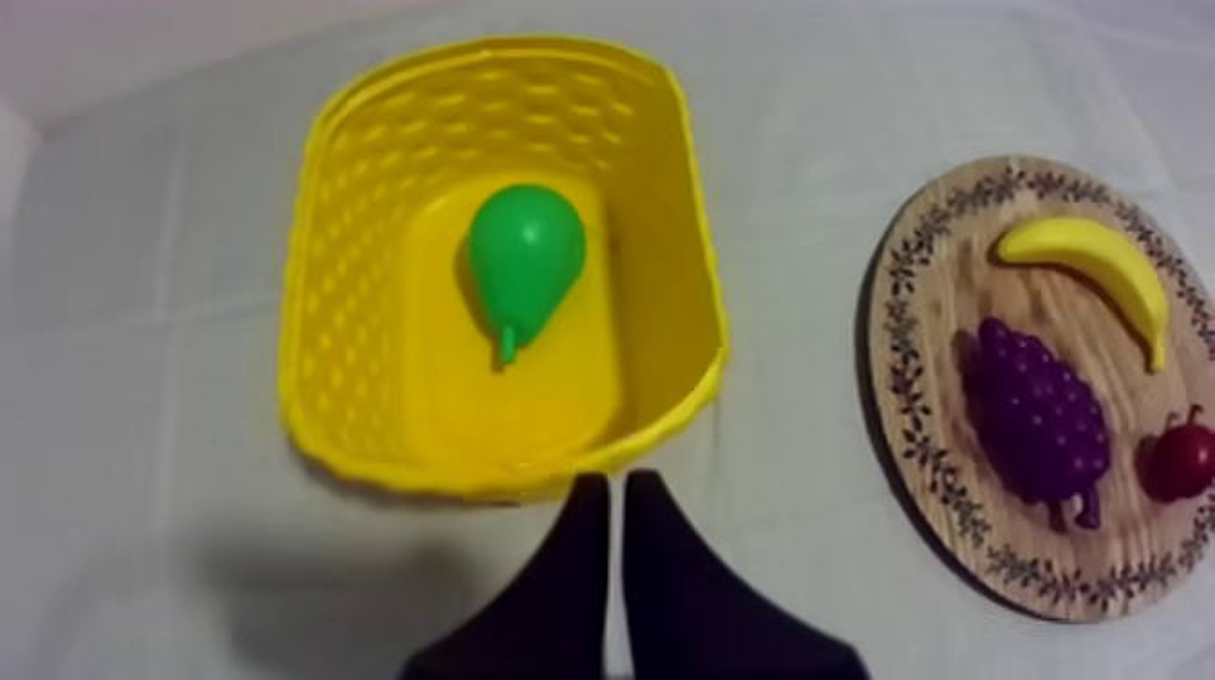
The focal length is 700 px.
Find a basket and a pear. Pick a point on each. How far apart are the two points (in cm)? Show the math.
Basket: at (344, 272), depth ≈ 34.8 cm
Pear: at (523, 254), depth ≈ 35.6 cm
Gap in the image plane ≈ 9.5 cm
Depth gap = 35.6 - 34.8 = 0.8 cm
Distance = √(gap in the image plane² + depth gap²) = √(9.5² + 0.8²) = 9.5 cm
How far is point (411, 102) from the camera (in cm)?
35.9
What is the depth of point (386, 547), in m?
0.363
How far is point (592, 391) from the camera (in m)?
0.391
